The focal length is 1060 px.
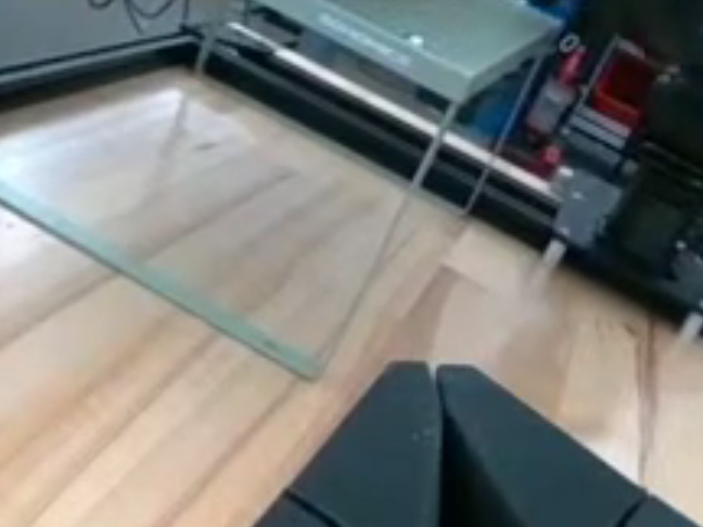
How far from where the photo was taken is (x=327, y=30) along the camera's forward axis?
0.419m

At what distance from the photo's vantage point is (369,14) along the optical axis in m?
0.431

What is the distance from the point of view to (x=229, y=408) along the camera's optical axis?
421mm

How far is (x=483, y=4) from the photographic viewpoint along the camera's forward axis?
23.85 inches

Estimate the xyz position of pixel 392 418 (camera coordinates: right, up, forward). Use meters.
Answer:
(0.003, -0.013, 0.091)

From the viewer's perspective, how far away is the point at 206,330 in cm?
46.8

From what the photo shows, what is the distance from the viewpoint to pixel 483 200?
2.500 ft

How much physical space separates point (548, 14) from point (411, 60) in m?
0.272

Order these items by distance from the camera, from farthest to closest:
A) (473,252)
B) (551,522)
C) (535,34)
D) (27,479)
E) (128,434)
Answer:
(473,252)
(535,34)
(128,434)
(27,479)
(551,522)

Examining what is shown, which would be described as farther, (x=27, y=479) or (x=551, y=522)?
(x=27, y=479)

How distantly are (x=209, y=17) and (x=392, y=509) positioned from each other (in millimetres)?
754

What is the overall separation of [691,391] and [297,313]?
0.872 feet

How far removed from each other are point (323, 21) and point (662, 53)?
0.222m

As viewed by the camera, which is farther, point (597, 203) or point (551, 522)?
point (597, 203)

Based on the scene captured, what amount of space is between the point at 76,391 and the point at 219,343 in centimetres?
8.7

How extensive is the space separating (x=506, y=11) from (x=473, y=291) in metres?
0.167

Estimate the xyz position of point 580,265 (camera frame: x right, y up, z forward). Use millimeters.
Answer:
(162, -1, 750)

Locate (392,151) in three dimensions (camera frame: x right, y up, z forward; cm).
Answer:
(3.0, 8.2, 77.2)

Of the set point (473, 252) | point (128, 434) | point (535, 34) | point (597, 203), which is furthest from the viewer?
point (597, 203)

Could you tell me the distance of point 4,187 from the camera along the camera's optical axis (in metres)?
0.503

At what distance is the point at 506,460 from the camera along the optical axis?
0.082m

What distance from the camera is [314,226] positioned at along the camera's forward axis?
62.1 centimetres
